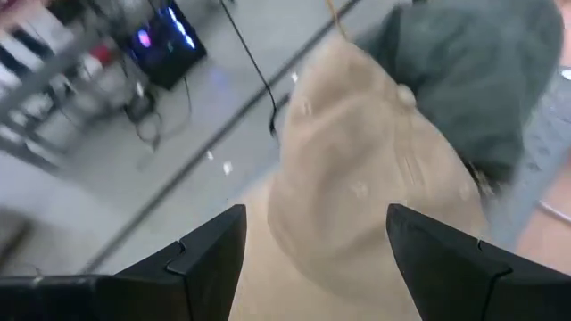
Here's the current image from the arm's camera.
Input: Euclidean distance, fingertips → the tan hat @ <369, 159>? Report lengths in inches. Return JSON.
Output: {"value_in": 3.3}
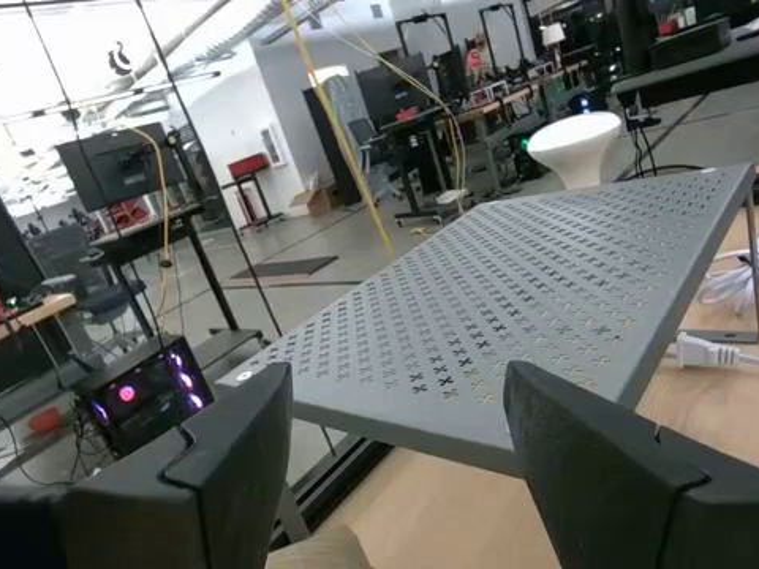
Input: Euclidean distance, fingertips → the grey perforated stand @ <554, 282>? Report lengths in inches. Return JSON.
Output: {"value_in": 7.8}
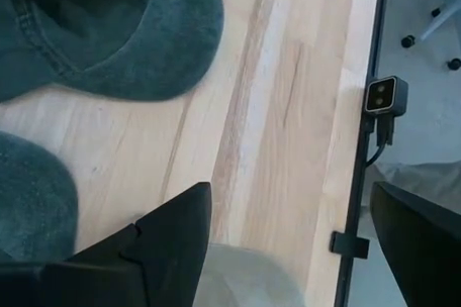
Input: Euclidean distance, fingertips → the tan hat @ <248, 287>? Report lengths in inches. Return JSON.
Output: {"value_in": 9.1}
